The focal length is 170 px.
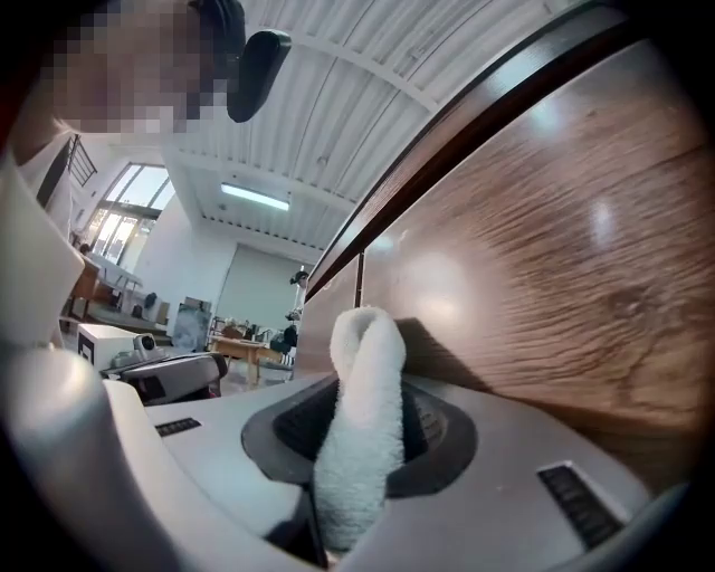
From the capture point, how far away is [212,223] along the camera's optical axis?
3.165 m

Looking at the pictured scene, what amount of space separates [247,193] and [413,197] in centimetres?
305.5

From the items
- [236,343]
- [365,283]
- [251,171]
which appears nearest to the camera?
[365,283]

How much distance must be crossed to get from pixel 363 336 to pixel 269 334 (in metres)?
3.949

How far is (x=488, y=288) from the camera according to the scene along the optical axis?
0.070m

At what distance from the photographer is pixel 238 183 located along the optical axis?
2.220m

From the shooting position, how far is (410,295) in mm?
118

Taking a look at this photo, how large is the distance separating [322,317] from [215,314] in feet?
13.821

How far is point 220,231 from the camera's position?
325.7 cm

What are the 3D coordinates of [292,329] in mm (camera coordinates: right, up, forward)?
(-1674, -987, 3717)

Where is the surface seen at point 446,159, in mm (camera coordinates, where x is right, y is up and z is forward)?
(67, 103, 109)

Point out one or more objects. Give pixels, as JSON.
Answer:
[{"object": "cloth", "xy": [363, 415]}, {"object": "door", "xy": [559, 258]}]

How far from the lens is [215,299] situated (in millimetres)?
3004

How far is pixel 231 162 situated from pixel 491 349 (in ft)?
10.977

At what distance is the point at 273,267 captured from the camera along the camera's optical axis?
12.864 feet

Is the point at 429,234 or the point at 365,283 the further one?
the point at 365,283

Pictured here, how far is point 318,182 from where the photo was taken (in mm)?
2400

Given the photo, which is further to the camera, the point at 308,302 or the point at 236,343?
the point at 236,343
